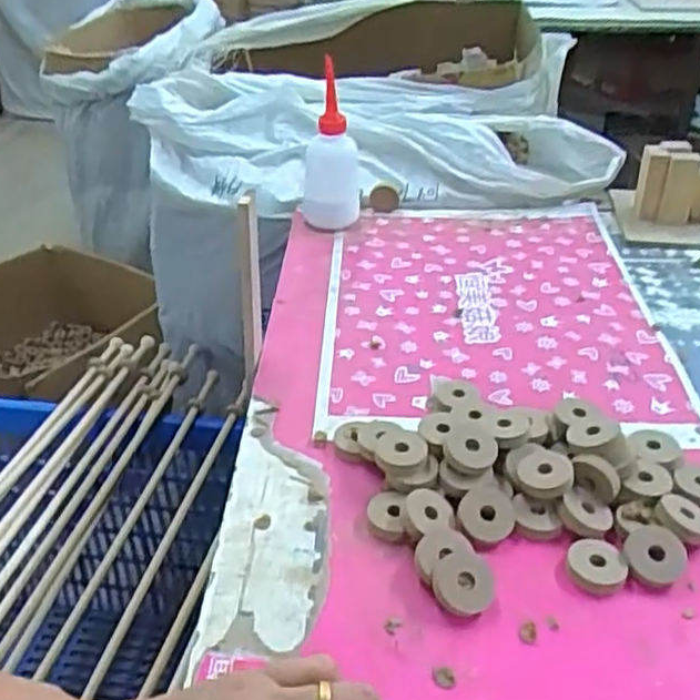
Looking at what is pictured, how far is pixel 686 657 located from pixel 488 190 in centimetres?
57.9

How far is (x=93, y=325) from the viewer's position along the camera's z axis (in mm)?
1606

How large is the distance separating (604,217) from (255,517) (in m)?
0.55

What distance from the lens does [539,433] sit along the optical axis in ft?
1.75

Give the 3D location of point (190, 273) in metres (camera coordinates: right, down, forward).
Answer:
(-0.216, -0.104, 1.041)

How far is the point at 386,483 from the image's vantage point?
0.50 m

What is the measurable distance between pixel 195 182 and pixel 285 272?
21.9 cm

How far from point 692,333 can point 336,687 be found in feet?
1.62

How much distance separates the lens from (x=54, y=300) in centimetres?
158.9

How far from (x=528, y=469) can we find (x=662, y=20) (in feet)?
4.20

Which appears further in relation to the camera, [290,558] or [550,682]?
[290,558]

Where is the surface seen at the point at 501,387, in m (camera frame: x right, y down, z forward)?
(0.120, 0.030, 0.605)

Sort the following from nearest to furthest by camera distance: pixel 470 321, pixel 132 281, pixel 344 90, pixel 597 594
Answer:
pixel 597 594 → pixel 470 321 → pixel 344 90 → pixel 132 281

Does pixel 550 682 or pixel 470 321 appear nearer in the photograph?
pixel 550 682

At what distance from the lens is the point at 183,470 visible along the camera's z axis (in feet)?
3.32

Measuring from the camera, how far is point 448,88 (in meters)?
0.99

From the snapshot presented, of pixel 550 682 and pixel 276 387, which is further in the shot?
pixel 276 387

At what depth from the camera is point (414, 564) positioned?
0.46 metres

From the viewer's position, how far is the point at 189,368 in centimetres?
108.4

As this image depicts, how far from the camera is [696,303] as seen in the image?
2.328ft

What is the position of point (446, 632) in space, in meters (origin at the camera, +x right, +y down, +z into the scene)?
(0.054, 0.157, 0.429)

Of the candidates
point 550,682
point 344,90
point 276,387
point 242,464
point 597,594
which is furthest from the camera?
point 344,90

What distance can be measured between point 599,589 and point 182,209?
68.1 cm
